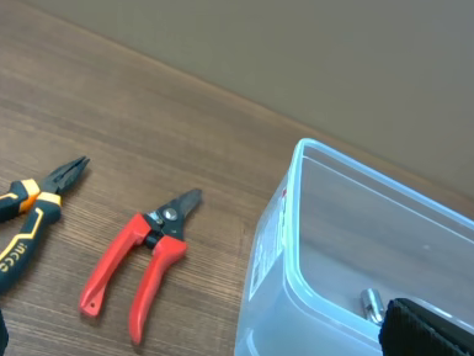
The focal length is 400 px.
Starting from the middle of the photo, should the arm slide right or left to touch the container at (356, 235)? Right
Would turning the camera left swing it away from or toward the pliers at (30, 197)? Toward
